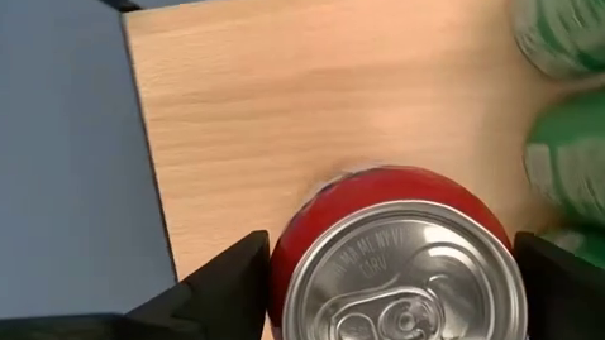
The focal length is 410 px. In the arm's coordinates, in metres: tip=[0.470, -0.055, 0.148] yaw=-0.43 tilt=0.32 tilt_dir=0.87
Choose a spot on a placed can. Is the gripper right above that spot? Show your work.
Placed can: pixel (398, 298)
Going straight down, the gripper lands at: (396, 252)
Offset right in the picture ≈ -0.004 m
Offset up in the picture ≈ -0.005 m
Picture right, in the arm's axes = (cos(yaw), sin(yaw)) = (cos(-0.43), sin(-0.43)) = (0.909, -0.417)
Picture up, in the arm's axes = (-sin(yaw), cos(yaw)) = (0.417, 0.909)
Move = offset right · picture right + offset up · picture up = -0.004 · (0.909, -0.417) + (-0.005) · (0.417, 0.909) = (-0.006, -0.003) m
Target = tip + move = (0.470, -0.055) + (-0.006, -0.003) = (0.464, -0.058) m
Distance to move = √((-0.006)² + (-0.003)²) = 0.007 m
Lined up (within 0.02 m)? 0.007 < 0.02, so yes
